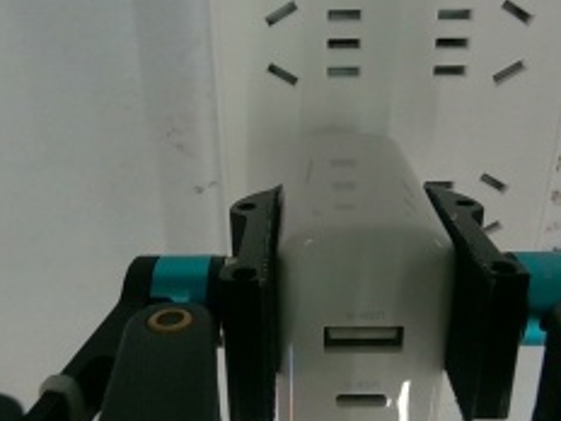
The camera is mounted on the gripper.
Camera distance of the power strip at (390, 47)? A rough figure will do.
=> 12 centimetres
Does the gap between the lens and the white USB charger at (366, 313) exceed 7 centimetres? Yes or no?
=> yes
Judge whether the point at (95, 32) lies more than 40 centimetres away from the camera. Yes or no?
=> no
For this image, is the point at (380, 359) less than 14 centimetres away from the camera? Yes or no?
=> yes
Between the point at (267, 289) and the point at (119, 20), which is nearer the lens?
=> the point at (267, 289)
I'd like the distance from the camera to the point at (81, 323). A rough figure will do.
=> 18 centimetres
